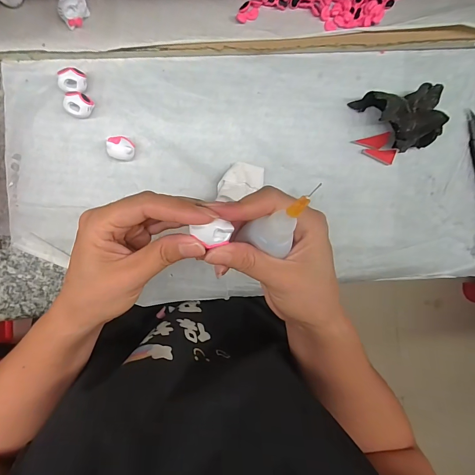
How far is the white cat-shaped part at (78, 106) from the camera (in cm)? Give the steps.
Endpoints: (63, 105), (94, 105)
True size ≈ 3.0 cm
Apparent size = 94 − 63 = 31 px
Focal length ≈ 320 px
Distance = focal length × true size / apparent size = 320 × 3.0 / 31 = 31.0 cm
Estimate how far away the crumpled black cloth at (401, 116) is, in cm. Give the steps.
Endpoints: (347, 104), (437, 104)
True size ≈ 9.0 cm
Apparent size = 437 − 347 = 90 px
Distance = focal length × true size / apparent size = 320 × 9.0 / 90 = 32.0 cm
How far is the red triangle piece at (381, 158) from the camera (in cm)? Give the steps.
Endpoints: (361, 153), (396, 153)
True size ≈ 3.7 cm
Apparent size = 396 − 361 = 35 px
Distance = focal length × true size / apparent size = 320 × 3.7 / 35 = 33.8 cm
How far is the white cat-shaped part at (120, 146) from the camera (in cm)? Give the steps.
Endpoints: (105, 148), (135, 148)
True size ≈ 2.8 cm
Apparent size = 135 − 105 = 30 px
Distance = focal length × true size / apparent size = 320 × 2.8 / 30 = 29.9 cm
